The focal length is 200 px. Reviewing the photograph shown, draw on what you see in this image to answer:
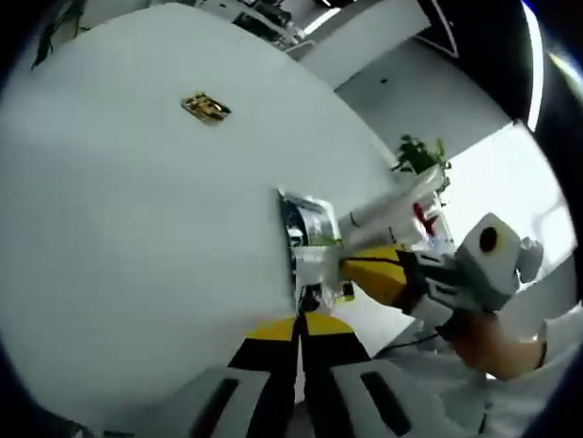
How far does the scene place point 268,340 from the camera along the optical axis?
76 mm

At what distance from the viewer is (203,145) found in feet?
0.689

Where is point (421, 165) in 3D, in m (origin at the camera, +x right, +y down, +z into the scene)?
(0.626, -0.260, 0.808)

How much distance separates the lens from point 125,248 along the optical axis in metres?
0.115

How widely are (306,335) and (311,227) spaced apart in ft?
0.645

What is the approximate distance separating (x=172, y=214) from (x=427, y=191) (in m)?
0.310

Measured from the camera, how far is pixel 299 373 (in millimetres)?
162

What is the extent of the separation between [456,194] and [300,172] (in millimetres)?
2404

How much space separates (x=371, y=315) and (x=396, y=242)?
0.439ft

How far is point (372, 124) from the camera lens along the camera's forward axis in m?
2.635

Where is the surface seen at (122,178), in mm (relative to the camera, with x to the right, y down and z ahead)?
(-149, -36, 129)

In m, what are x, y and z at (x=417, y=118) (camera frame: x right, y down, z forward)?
(1.722, -1.379, 2.128)

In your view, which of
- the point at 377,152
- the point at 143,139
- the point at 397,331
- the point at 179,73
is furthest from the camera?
the point at 377,152

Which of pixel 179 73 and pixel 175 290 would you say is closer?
pixel 175 290

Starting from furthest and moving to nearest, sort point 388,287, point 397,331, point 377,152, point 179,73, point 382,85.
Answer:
point 382,85, point 377,152, point 397,331, point 179,73, point 388,287

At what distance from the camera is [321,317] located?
0.317ft

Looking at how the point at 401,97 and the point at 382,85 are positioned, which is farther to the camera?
the point at 382,85

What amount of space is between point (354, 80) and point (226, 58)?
3474 millimetres

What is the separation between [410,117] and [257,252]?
2.997 m

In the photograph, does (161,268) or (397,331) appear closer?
(161,268)

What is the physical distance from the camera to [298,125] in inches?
16.11

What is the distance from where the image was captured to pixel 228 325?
0.479 feet

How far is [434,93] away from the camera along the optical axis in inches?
75.51
